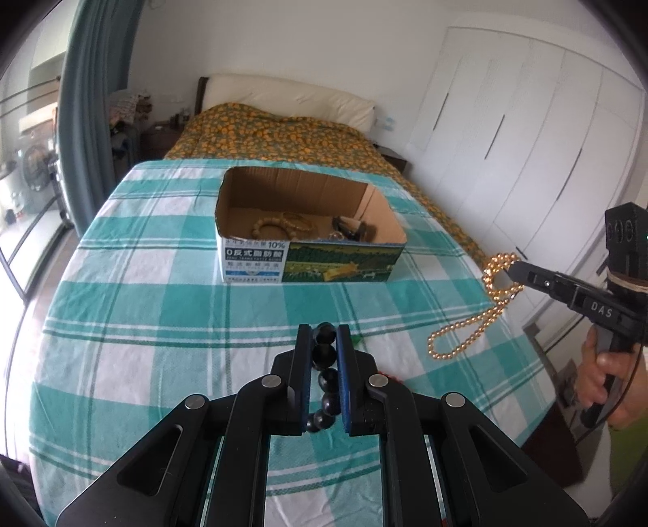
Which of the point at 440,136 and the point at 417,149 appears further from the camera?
the point at 417,149

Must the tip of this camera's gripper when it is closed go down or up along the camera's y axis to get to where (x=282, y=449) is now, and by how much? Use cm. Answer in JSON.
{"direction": "down", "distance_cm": 14.3}

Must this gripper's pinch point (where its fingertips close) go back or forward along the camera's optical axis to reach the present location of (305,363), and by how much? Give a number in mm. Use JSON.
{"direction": "back", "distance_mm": 39}

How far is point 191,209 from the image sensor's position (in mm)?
434

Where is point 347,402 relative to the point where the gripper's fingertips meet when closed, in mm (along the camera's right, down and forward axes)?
(9, 9, -57)

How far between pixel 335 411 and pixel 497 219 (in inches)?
86.59

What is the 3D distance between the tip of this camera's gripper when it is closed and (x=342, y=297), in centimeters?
24.5

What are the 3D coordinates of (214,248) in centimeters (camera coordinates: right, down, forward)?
(-17.4, -3.2, 37.7)

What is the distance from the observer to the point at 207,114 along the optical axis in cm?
160.9

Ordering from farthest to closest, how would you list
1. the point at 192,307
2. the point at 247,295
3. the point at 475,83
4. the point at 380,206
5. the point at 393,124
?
1. the point at 393,124
2. the point at 475,83
3. the point at 380,206
4. the point at 247,295
5. the point at 192,307

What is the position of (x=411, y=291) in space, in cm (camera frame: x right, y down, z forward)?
(15.9, 4.0, 42.2)

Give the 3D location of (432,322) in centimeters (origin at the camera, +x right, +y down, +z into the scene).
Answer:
(18.4, 8.8, 37.9)

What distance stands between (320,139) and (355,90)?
831mm

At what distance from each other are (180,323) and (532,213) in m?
2.144

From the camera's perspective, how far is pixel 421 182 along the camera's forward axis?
2525 millimetres

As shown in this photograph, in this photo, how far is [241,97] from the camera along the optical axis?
1.717m

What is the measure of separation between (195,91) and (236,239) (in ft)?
7.674

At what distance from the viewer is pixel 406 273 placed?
1.498 feet

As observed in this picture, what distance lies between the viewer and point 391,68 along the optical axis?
193.9 cm

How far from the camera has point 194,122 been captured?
159.4 cm

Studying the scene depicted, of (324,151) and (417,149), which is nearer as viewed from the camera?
(324,151)

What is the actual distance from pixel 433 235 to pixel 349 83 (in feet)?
7.394

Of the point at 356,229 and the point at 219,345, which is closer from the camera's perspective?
the point at 219,345

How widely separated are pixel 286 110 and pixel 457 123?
1662mm

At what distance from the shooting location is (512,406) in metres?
0.275

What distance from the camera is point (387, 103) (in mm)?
2241

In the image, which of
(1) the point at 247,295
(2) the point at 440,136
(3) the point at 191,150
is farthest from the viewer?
(2) the point at 440,136
